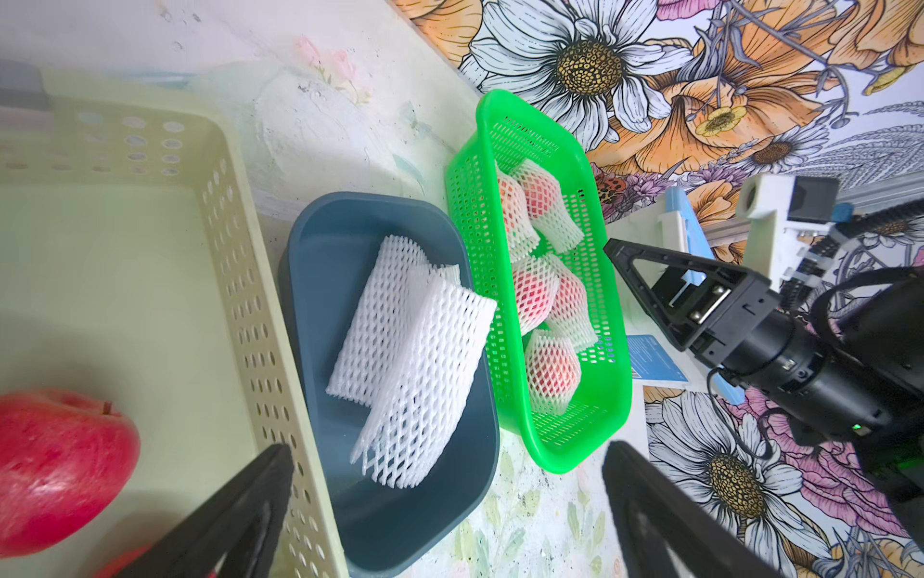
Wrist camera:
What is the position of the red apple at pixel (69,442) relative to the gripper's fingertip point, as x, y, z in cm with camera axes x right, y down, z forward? (-16.2, 1.4, 4.1)
